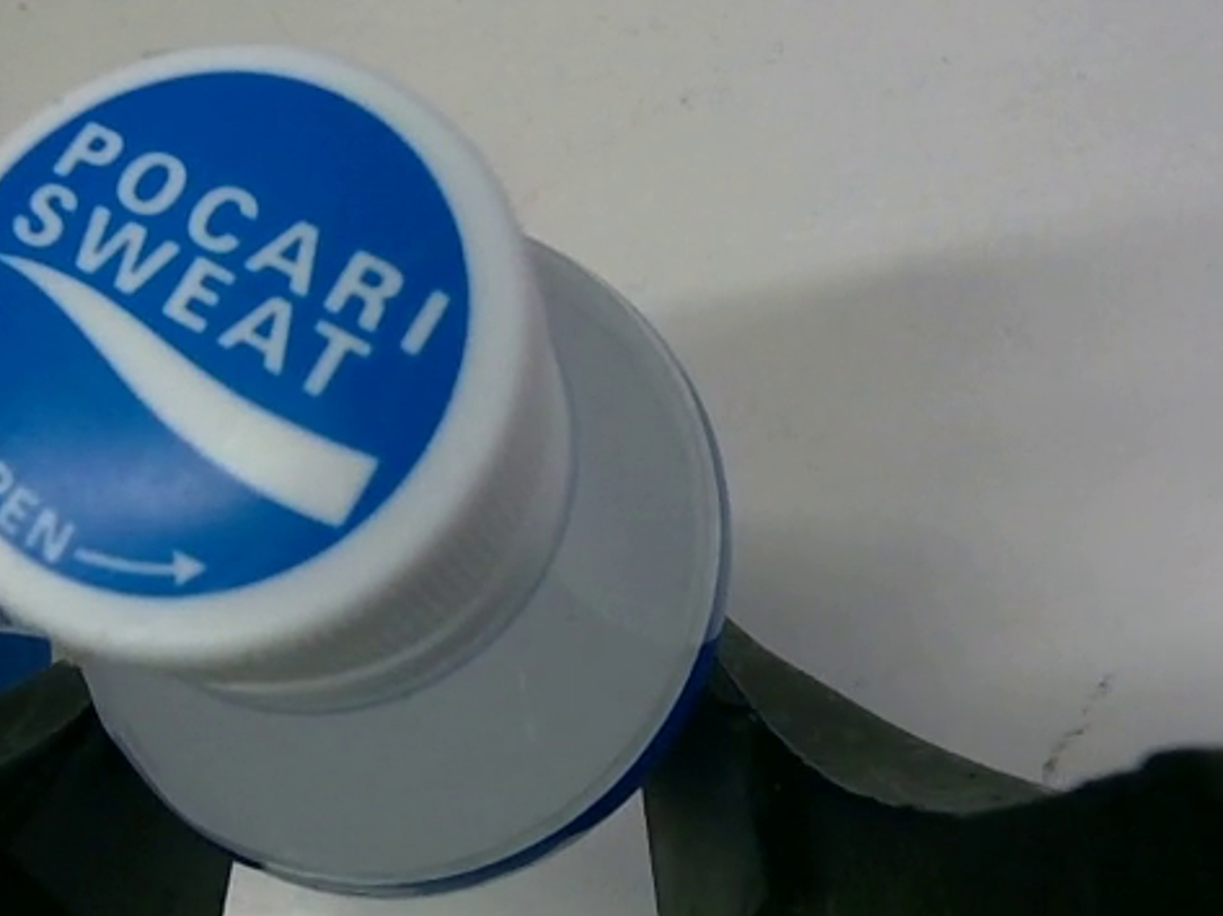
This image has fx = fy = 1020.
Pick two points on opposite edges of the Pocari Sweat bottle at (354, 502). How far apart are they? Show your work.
Actual size ≈ 7.1 cm
Endpoints: (27, 124), (614, 803)
Size in pixels = √((614 - 27)² + (803 - 124)²) = 898 px
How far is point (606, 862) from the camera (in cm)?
23.0
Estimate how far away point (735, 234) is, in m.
0.26
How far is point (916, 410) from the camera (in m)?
0.24
